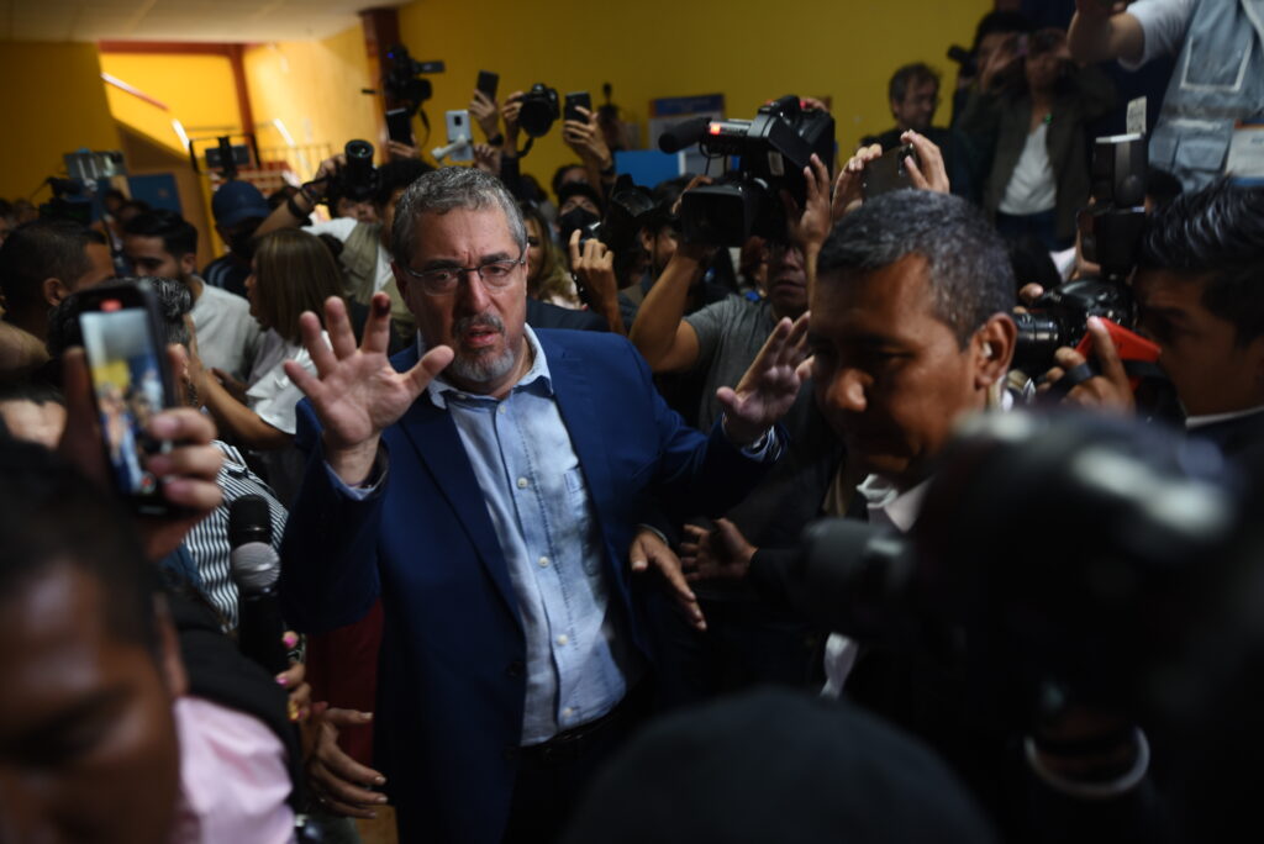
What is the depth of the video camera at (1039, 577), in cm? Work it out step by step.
Endpoints: (795, 560), (1219, 560)
Physical size ≈ 17.3 cm
Apparent size = 1219 − 795 = 424 px
Focal length ≈ 840 px
Distance = focal length × physical size ÷ apparent size = 840 × 17.3 ÷ 424 = 34.3 cm
